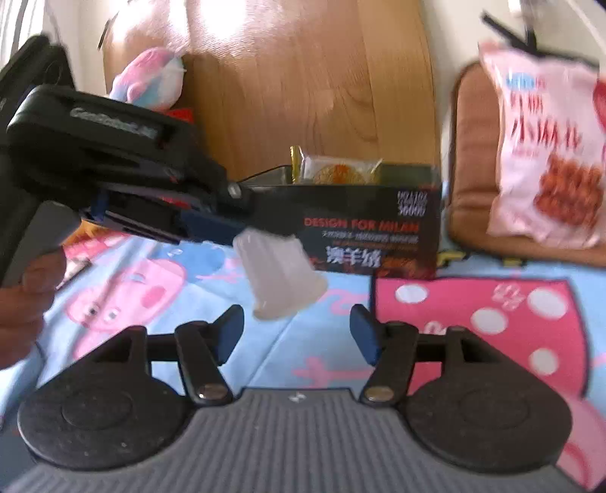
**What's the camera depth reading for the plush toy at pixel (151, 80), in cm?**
35.0 cm.

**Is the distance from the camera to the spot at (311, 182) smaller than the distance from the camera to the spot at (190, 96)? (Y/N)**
Y.

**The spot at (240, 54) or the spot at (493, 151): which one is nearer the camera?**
The spot at (493, 151).

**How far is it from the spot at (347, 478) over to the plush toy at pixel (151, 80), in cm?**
49.9 cm.

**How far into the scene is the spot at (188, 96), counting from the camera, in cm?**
45.3 cm.

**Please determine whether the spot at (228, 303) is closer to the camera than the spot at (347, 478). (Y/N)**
N.

